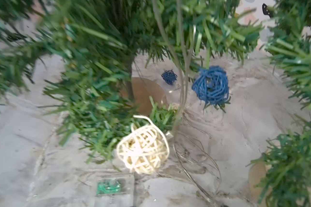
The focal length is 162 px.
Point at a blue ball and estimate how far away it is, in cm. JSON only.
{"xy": [211, 86], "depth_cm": 12.8}
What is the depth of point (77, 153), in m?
0.247
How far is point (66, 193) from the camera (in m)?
0.213
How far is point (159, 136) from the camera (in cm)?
11.1
